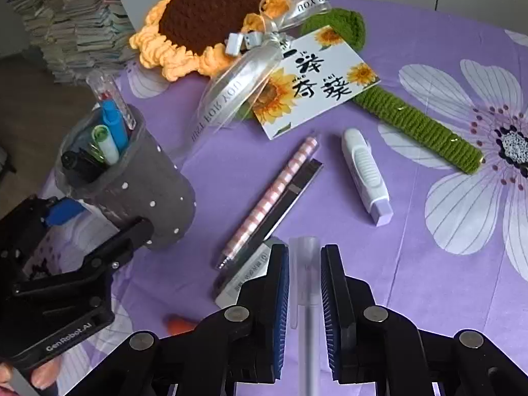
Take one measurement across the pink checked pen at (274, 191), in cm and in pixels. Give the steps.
True size ≈ 12.9 cm
Opposite edges: (217, 268), (315, 137)
Size in pixels = √((315 - 217)² + (268 - 137)²) = 164 px
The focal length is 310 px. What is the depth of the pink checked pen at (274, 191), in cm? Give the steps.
Distance from the camera = focal length × true size / size in pixels = 310 × 12.9 / 164 = 24.4 cm
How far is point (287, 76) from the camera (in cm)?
27.1
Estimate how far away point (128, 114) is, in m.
0.156
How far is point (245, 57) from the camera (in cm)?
24.8
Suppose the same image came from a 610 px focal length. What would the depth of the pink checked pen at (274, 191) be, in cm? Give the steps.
Distance from the camera = focal length × true size / size in pixels = 610 × 12.9 / 164 = 48.0 cm
